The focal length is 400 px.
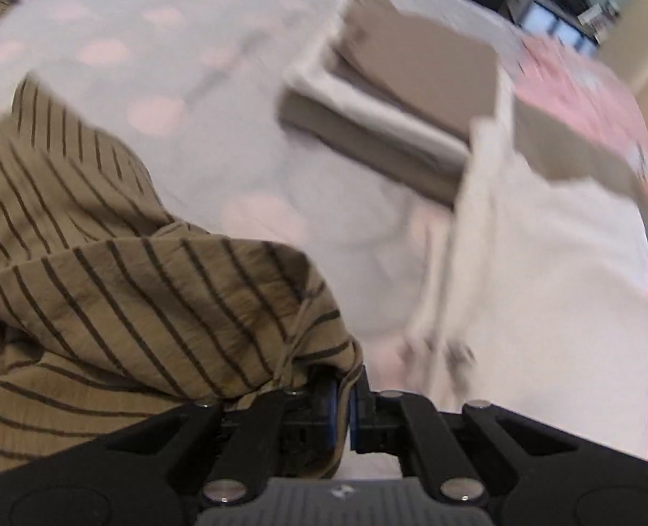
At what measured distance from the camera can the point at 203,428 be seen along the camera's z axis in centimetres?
7.6

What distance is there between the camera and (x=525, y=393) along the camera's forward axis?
0.702 ft

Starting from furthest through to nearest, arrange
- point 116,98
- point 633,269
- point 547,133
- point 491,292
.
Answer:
1. point 547,133
2. point 116,98
3. point 633,269
4. point 491,292

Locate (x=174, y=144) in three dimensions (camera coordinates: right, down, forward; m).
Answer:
(-0.148, -0.118, 0.366)

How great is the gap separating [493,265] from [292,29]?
1.716ft

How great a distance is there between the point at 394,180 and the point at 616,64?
133.5 centimetres

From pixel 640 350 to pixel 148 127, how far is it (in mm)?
508

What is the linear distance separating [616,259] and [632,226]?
6.4cm

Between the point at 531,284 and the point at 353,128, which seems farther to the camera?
the point at 353,128

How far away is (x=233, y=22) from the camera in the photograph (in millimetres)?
545

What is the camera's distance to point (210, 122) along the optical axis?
1.299ft

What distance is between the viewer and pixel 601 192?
1.197 ft

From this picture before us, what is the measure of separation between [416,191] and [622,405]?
297 millimetres

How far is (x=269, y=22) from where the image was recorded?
57.3 centimetres

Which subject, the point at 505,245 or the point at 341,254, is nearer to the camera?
the point at 505,245

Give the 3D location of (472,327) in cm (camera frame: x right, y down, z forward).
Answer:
(8.9, 3.8, 22.7)

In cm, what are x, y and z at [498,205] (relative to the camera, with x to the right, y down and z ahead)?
(14.3, -4.8, 30.5)

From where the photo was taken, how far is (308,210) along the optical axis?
0.363m

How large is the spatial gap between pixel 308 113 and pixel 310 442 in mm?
383

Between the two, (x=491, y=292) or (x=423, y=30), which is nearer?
(x=491, y=292)

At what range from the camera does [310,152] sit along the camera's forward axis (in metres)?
0.409

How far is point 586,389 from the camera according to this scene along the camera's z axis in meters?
0.225

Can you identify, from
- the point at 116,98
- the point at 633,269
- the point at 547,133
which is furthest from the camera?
the point at 547,133
